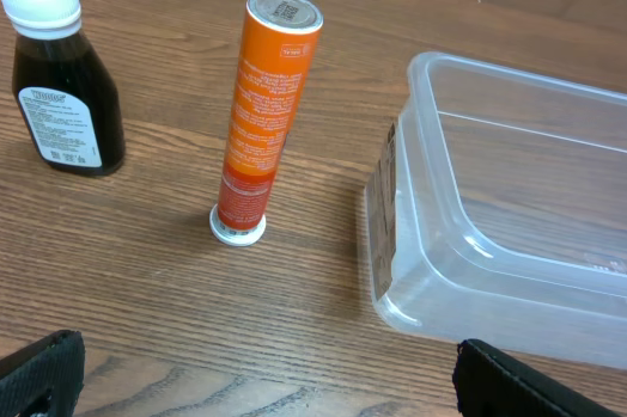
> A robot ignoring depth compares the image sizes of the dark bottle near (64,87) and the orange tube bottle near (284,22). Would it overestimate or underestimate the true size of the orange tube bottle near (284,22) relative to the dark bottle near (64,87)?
overestimate
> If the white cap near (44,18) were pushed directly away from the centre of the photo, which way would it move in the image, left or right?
left
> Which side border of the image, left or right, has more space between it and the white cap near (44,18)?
right
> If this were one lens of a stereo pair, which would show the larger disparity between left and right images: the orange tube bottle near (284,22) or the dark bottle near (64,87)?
the orange tube bottle
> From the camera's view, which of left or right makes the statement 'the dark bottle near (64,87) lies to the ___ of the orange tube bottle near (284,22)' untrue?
right
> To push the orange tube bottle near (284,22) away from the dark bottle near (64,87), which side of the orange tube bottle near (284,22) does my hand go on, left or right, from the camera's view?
left
